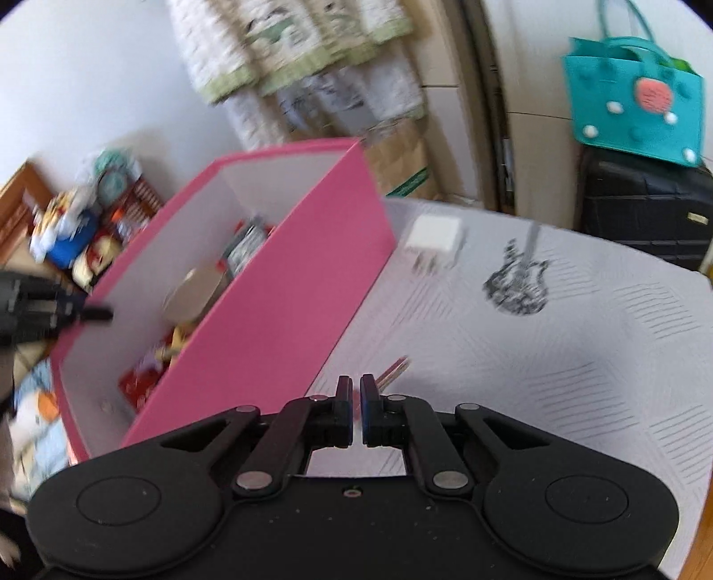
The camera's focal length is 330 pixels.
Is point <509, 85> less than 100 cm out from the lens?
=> Yes
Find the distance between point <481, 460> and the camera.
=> Approximately 6.6 cm.
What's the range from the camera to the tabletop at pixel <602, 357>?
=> Somewhere near 17.7 cm.
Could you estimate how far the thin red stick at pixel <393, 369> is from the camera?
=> The camera is 23.4 cm from the thin red stick at pixel <393, 369>.
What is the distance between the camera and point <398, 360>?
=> Around 23.8 cm.
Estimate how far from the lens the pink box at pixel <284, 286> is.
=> Close to 20.1 cm.
